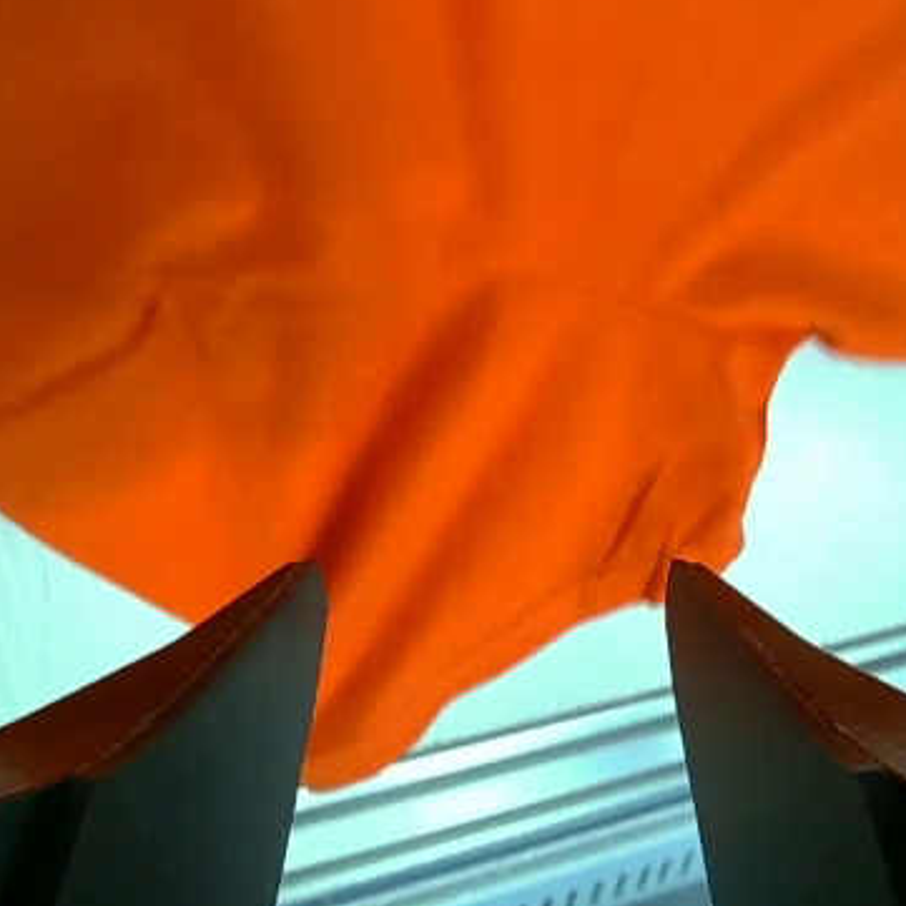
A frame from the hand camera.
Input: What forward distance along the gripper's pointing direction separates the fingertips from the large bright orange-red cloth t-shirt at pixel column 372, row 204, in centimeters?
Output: Approximately 8.6 centimeters.
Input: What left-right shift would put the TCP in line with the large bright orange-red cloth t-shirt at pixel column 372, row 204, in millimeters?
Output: 23 millimeters to the left or so.
